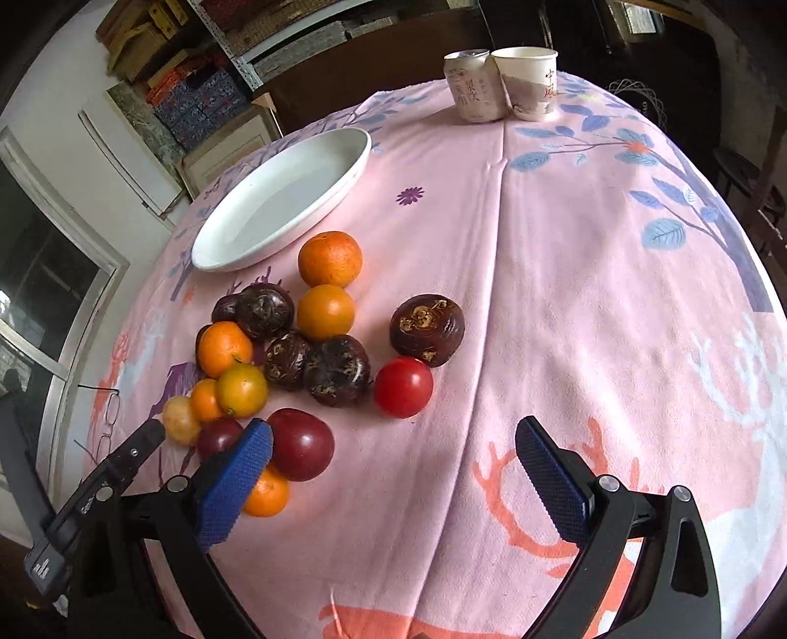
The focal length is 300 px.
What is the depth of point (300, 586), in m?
0.120
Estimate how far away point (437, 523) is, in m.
0.121
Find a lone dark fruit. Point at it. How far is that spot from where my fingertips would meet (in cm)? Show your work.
Where the fingertips would meet: at (398, 418), depth ~ 12.9 cm
Lone dark fruit: at (426, 330), depth ~ 15.4 cm
Forward = object depth - fingertip depth = 15.4 - 12.9 = 2.5 cm
Right of the fingertips ~ 1.5 cm
Down from the fingertips ~ -3.9 cm
Straight-line distance = sqrt(forward**2 + right**2 + down**2) = sqrt(2.5**2 + 1.5**2 + (-3.9)**2) = 4.9 cm
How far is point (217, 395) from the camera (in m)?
0.176
